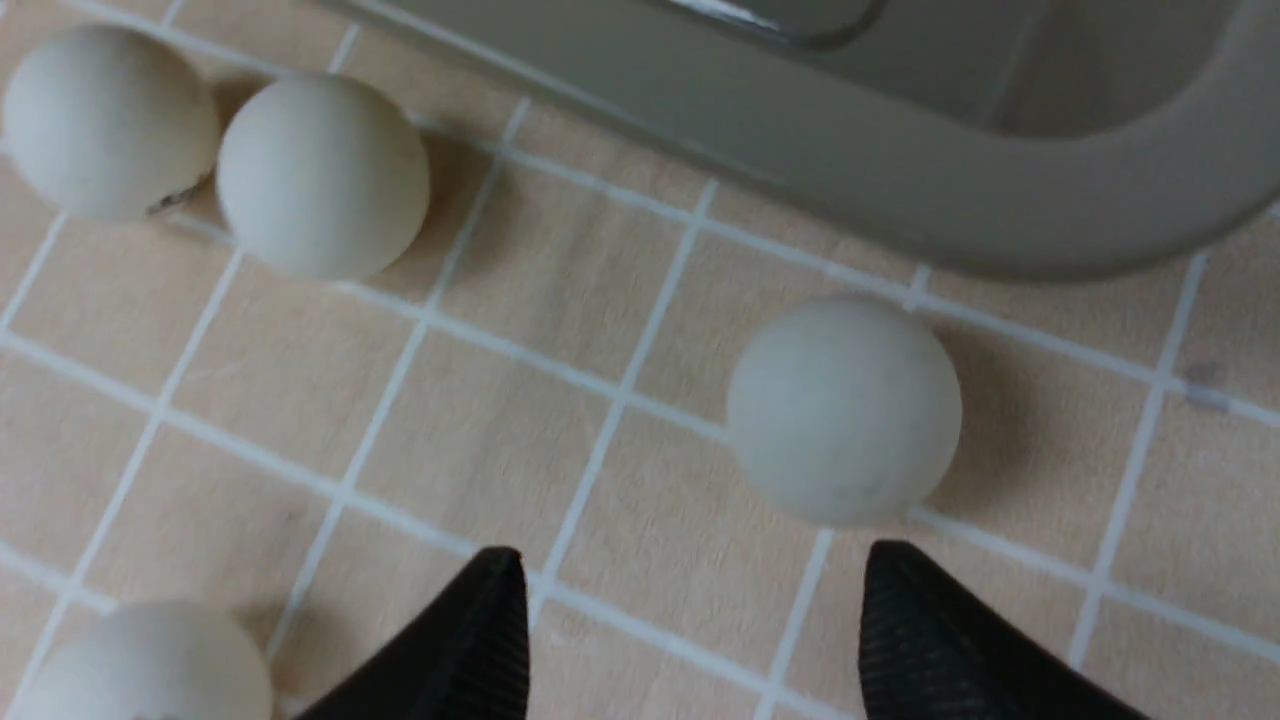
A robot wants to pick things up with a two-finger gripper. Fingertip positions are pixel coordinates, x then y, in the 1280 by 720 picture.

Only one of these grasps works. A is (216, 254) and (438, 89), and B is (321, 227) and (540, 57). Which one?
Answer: A

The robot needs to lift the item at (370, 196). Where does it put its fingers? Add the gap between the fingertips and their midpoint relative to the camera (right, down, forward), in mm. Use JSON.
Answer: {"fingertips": [[248, 316], [459, 102]], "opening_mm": 64, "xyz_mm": [-65, -36, 194]}

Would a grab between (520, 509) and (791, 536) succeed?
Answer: No

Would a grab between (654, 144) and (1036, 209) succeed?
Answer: No

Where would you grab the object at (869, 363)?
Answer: [[682, 380], [1004, 474]]

